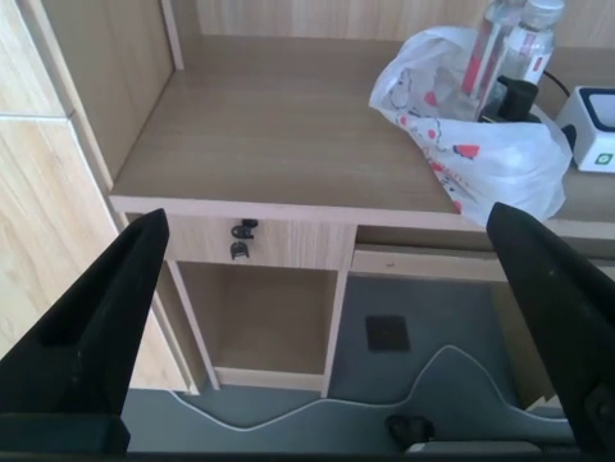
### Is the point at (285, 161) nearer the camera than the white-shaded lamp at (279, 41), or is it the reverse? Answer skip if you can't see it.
skip

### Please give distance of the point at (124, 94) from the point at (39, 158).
14.1 centimeters.

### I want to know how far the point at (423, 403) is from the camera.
101.9 centimeters.

